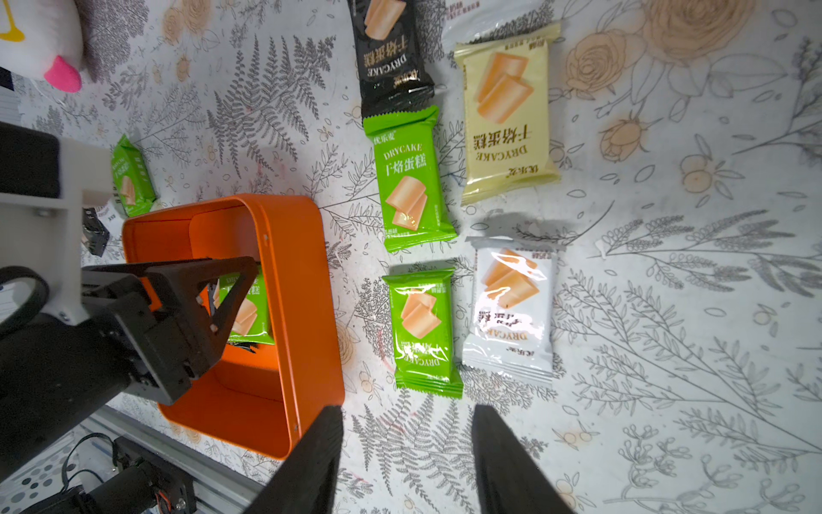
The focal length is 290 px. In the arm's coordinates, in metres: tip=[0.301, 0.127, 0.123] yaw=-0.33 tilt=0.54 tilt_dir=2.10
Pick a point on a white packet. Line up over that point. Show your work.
White packet: pixel (512, 307)
Where the gripper would land: (471, 326)
Gap right in the picture ≈ 0.024 m
Gap up in the picture ≈ 0.016 m
Picture right, in the arm's axes = (cos(yaw), sin(yaw)) = (cos(-0.33), sin(-0.33)) = (0.946, -0.324)
Picture up, in the arm's axes = (-sin(yaw), cos(yaw)) = (0.324, 0.946)
Move = gap right × picture right + gap up × picture up = 0.024 × (0.946, -0.324) + 0.016 × (0.324, 0.946) = (0.028, 0.007) m
Target = tip + move = (0.301, 0.127) + (0.028, 0.007) = (0.329, 0.134) m
Length of the move = √(0.028² + 0.007²) = 0.029 m
Already lined up (within 0.02 m)? 0.029 ≥ 0.02, so no
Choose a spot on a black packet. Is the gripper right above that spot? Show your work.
Black packet: pixel (390, 48)
Where the gripper would land: (471, 326)
Gap right in the picture ≈ -0.052 m
Gap up in the picture ≈ 0.158 m
Picture right, in the arm's axes = (cos(yaw), sin(yaw)) = (cos(-0.33), sin(-0.33)) = (0.946, -0.324)
Picture up, in the arm's axes = (-sin(yaw), cos(yaw)) = (0.324, 0.946)
Move = gap right × picture right + gap up × picture up = -0.052 × (0.946, -0.324) + 0.158 × (0.324, 0.946) = (0.002, 0.166) m
Target = tip + move = (0.301, 0.127) + (0.002, 0.166) = (0.303, 0.293) m
Length of the move = √(0.002² + 0.166²) = 0.166 m
Lined up (within 0.02 m)? 0.166 ≥ 0.02, so no
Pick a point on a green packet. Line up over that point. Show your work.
Green packet: pixel (422, 328)
Where the gripper would land: (471, 326)
Gap right in the picture ≈ -0.032 m
Gap up in the picture ≈ -0.006 m
Picture right, in the arm's axes = (cos(yaw), sin(yaw)) = (cos(-0.33), sin(-0.33)) = (0.946, -0.324)
Picture up, in the arm's axes = (-sin(yaw), cos(yaw)) = (0.324, 0.946)
Move = gap right × picture right + gap up × picture up = -0.032 × (0.946, -0.324) + (-0.006) × (0.324, 0.946) = (-0.032, 0.005) m
Target = tip + move = (0.301, 0.127) + (-0.032, 0.005) = (0.269, 0.132) m
Length of the move = √((-0.032)² + 0.005²) = 0.032 m
Already lined up (within 0.02 m)? 0.032 ≥ 0.02, so no
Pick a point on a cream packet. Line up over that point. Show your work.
Cream packet: pixel (506, 116)
Where the gripper would land: (471, 326)
Gap right in the picture ≈ 0.016 m
Gap up in the picture ≈ 0.113 m
Picture right, in the arm's axes = (cos(yaw), sin(yaw)) = (cos(-0.33), sin(-0.33)) = (0.946, -0.324)
Picture up, in the arm's axes = (-sin(yaw), cos(yaw)) = (0.324, 0.946)
Move = gap right × picture right + gap up × picture up = 0.016 × (0.946, -0.324) + 0.113 × (0.324, 0.946) = (0.052, 0.102) m
Target = tip + move = (0.301, 0.127) + (0.052, 0.102) = (0.353, 0.229) m
Length of the move = √(0.052² + 0.102²) = 0.114 m
Already lined up (within 0.02 m)? 0.114 ≥ 0.02, so no
